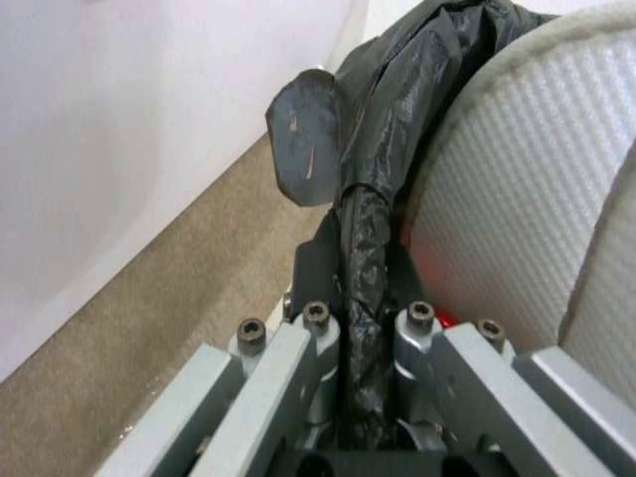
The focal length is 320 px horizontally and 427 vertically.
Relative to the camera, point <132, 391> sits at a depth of 49.8 centimeters.
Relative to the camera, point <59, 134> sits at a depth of 30.1 centimeters.
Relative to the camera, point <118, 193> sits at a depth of 42.7 centimeters.
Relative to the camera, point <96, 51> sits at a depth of 29.1 centimeters.
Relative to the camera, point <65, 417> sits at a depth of 44.6 centimeters.
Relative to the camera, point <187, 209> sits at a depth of 68.2 centimeters.
